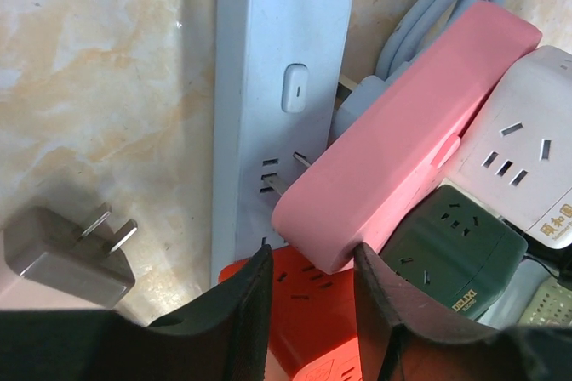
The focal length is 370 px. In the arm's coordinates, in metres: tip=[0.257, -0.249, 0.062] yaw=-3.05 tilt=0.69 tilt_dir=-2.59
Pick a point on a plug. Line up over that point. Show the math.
Plug: pixel (48, 265)
Where the gripper would land: (314, 251)
Error right in the picture: about -0.085 m
Error up in the picture: about 0.018 m, ignoring height (the point only appears below the landing spot because of the viewpoint)
Picture right, in the arm's axes = (cos(yaw), sin(yaw)) = (cos(-3.05), sin(-3.05)) = (-0.996, -0.091)
Picture up, in the arm's axes = (-sin(yaw), cos(yaw)) = (0.091, -0.996)
Move = error right * picture right + error up * picture up = -0.085 * (-0.996, -0.091) + 0.018 * (0.091, -0.996) = (0.086, -0.010) m
Goal = tip + move = (0.257, -0.249) + (0.086, -0.010) = (0.343, -0.259) m
Distance to move = sqrt(0.086^2 + (-0.010)^2) = 0.087 m
Already lined up (within 0.02 m)? 0.087 >= 0.02, so no
